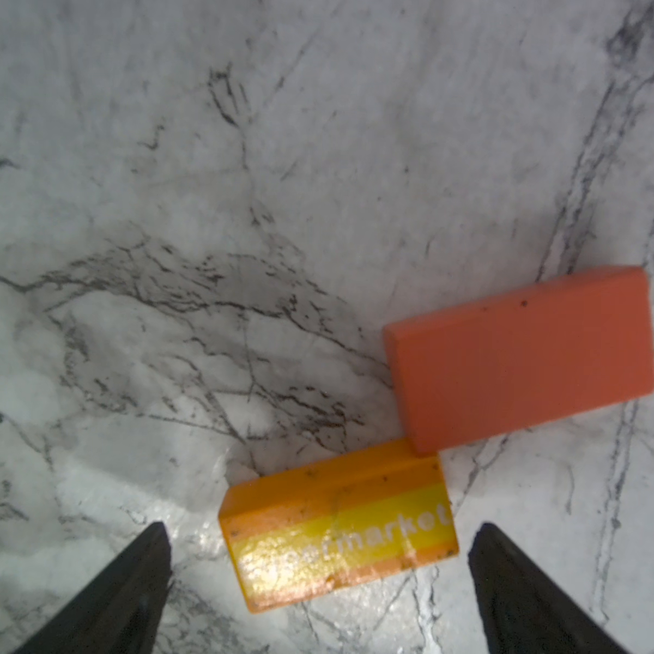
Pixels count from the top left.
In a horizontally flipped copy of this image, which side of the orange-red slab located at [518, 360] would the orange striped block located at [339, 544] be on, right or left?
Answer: Right
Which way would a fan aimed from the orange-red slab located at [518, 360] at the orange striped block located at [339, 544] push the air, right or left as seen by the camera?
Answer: Left
